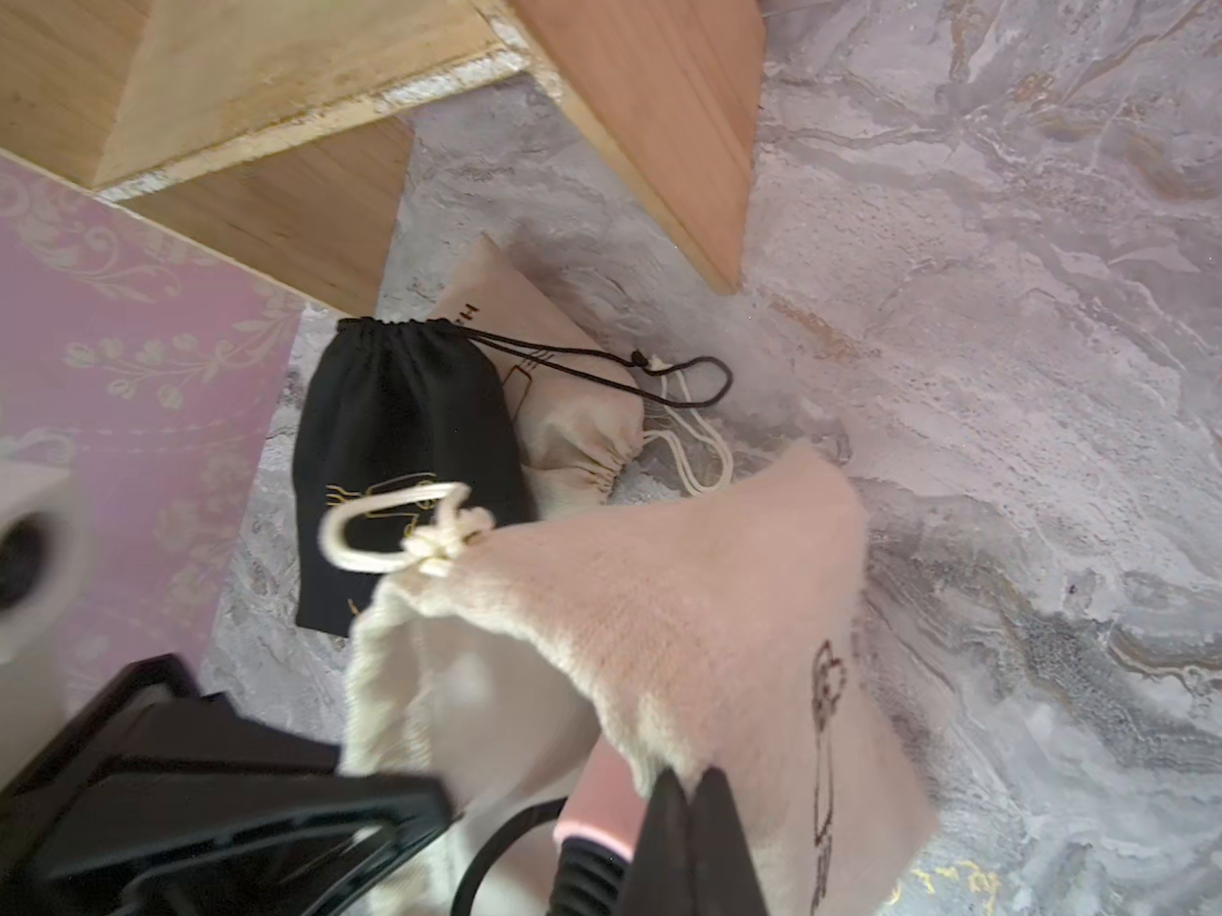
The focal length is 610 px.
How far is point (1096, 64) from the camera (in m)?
0.350
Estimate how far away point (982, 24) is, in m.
0.387
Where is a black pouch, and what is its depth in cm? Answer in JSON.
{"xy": [403, 421], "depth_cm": 37.0}
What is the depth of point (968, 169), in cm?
37.0
